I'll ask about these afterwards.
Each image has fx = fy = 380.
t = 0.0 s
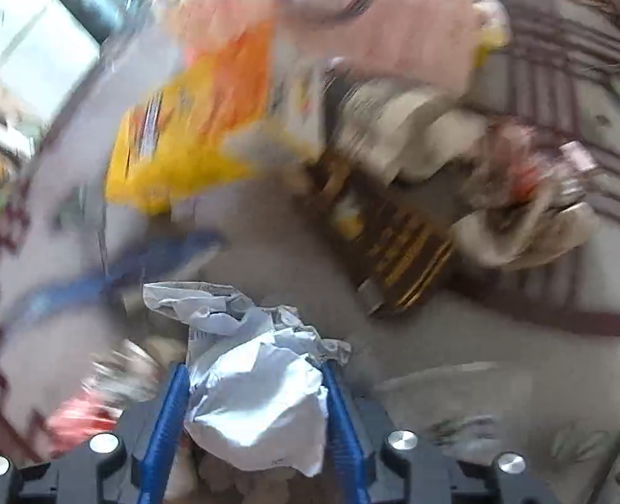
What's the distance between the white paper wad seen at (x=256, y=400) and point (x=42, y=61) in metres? 1.886
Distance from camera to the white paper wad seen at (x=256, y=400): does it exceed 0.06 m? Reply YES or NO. YES
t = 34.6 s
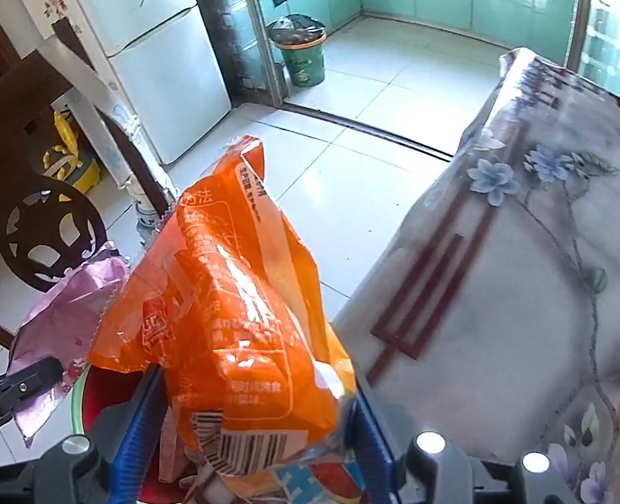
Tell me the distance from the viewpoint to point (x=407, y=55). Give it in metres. 1.990
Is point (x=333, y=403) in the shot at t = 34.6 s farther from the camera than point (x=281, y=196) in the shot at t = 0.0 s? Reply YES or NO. NO
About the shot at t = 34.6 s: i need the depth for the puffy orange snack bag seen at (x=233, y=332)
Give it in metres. 0.092
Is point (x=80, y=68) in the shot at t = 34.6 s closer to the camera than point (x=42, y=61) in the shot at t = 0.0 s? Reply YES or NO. YES
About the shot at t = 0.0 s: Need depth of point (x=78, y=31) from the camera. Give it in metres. 1.368
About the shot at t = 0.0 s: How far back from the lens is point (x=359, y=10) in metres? 0.147
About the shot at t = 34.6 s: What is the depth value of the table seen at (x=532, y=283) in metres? 0.287
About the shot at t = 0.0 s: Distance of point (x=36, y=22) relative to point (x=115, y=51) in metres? 1.500
